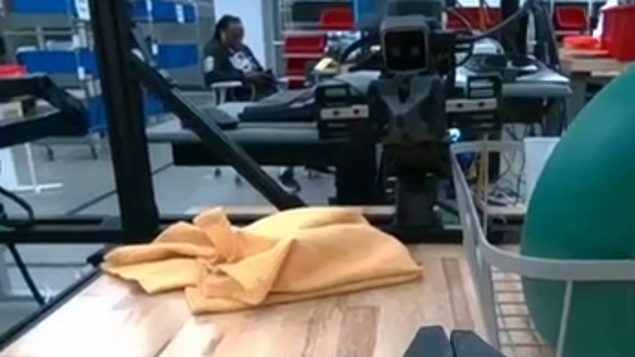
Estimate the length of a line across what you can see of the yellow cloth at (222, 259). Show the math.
Real size ≈ 30.6 cm
Edges: (115, 276), (387, 235)
Size in the image = sqrt((387 - 115)^2 + (276 - 235)^2) = 275 px
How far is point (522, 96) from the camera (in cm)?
108.7
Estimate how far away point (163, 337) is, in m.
0.531
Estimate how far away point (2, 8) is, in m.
3.746
